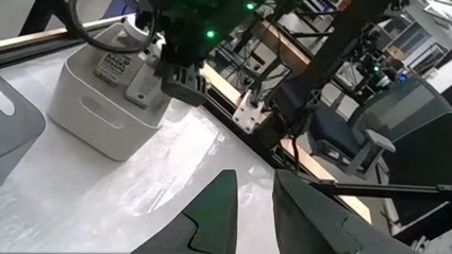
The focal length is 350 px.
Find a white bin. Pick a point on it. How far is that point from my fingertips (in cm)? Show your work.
Where the fingertips would meet: at (258, 187), depth ≈ 11.0 cm
White bin: at (93, 112), depth ≈ 39.9 cm
Forward = object depth − fingertip depth = 39.9 − 11.0 = 28.9 cm
Right of the fingertips ≈ -16.5 cm
Down from the fingertips ≈ -3.7 cm
Distance = √(forward² + right² + down²) = √(28.9² + (-16.5)² + (-3.7)²) = 33.5 cm
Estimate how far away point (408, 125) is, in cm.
208.5
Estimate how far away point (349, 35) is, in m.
0.551
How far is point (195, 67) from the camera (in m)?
0.425
